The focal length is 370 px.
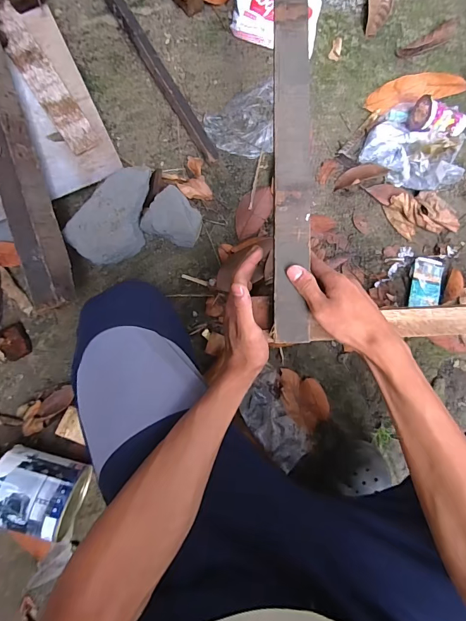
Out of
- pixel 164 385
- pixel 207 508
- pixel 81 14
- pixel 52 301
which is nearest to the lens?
pixel 207 508

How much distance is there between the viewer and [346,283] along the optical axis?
1.324 ft

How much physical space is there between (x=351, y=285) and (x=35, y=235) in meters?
0.472

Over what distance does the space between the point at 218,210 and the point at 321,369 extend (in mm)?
366

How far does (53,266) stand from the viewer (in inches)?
22.85

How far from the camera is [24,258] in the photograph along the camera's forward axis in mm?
591

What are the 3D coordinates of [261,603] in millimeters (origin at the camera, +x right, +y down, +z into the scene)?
(30, 290, 406)

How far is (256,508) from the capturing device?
0.427m

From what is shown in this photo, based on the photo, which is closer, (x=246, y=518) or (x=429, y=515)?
(x=429, y=515)

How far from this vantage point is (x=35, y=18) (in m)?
0.637

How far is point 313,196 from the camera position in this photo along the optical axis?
713 millimetres

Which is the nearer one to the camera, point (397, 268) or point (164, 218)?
point (164, 218)

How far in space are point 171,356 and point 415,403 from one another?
0.903ft

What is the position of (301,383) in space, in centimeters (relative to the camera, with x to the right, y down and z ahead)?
(13.3, 13.4, 71.6)

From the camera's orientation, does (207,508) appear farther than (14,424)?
No

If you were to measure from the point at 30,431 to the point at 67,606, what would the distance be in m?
0.430

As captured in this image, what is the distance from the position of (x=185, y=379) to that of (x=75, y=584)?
0.203 metres

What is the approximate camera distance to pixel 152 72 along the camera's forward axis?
0.683 meters

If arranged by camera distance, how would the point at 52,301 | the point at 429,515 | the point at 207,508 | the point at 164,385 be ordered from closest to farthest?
the point at 429,515 → the point at 207,508 → the point at 164,385 → the point at 52,301

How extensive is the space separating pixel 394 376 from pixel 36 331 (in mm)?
619

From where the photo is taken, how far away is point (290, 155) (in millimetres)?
418

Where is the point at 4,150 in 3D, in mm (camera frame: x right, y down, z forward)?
(-357, -254, 570)

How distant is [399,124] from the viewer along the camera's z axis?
2.259 ft
